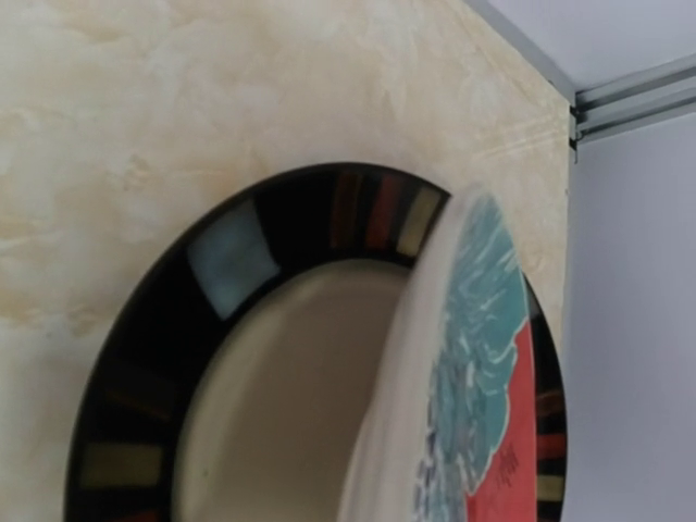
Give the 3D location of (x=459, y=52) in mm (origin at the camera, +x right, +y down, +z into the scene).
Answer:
(64, -114, 289)

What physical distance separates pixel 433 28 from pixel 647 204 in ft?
0.702

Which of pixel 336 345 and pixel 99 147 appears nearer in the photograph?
pixel 99 147

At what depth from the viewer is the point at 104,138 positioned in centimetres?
16.2

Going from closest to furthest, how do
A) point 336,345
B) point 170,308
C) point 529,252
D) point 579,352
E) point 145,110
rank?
point 170,308 < point 145,110 < point 336,345 < point 529,252 < point 579,352

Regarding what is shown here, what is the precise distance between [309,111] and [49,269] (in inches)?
4.56

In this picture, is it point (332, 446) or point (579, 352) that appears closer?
point (332, 446)

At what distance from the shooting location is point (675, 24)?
326 mm

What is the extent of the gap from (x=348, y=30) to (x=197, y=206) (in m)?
0.113

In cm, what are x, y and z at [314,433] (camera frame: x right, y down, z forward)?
(-1.0, 5.9, 18.5)

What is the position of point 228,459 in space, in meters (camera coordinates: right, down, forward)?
(-0.035, 0.061, 0.163)

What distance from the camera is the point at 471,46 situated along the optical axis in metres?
0.297

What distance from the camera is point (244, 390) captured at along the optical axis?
0.170 meters

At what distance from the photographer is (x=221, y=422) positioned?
6.42 inches

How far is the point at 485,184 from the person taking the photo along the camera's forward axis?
0.938ft

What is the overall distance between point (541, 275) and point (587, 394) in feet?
0.367

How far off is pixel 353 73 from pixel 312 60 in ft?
0.073

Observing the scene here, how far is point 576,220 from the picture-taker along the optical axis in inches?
16.04

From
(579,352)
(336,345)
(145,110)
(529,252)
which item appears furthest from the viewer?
(579,352)

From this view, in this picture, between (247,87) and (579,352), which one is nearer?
(247,87)

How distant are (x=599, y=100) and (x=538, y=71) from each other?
7.2cm

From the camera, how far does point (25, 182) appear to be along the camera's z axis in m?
0.145

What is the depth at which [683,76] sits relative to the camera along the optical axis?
35.7 centimetres
